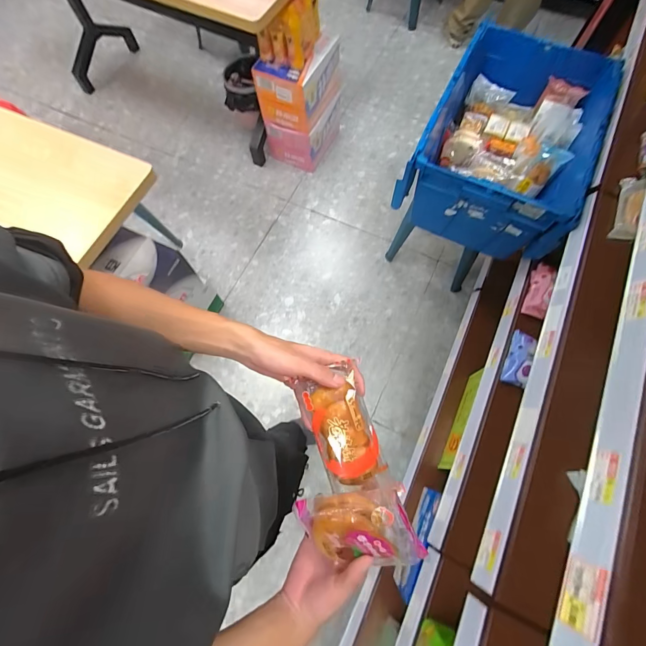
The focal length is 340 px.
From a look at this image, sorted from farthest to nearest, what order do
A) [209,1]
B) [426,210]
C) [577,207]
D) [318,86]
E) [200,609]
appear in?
1. [318,86]
2. [209,1]
3. [426,210]
4. [577,207]
5. [200,609]

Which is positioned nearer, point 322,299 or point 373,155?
point 322,299

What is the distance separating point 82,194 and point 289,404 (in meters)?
0.96

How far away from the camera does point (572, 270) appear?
774 mm

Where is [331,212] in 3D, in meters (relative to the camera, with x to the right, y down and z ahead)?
(0.044, -0.561, 1.744)

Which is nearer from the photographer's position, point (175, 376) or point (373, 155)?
point (175, 376)

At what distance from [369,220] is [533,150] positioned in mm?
780

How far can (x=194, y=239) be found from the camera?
5.420 feet

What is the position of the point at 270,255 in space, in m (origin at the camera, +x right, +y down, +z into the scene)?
(-0.247, -0.320, 1.625)

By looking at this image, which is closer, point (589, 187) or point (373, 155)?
point (589, 187)

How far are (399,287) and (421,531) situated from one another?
38.93 inches

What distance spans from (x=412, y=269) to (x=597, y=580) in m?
1.38

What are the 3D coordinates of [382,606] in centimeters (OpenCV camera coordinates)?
(18.1, 86.1, 104.4)

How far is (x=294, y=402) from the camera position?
4.600 ft

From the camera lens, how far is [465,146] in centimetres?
111.4

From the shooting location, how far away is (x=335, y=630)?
107.0 cm

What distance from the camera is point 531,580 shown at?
0.56 meters

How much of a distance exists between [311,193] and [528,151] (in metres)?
1.01

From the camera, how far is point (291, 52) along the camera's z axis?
4.444ft

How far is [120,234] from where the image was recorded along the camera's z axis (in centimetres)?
111.0

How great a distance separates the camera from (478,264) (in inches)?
62.03

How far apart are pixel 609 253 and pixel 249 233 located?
1.36m

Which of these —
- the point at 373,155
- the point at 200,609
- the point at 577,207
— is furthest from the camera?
the point at 373,155
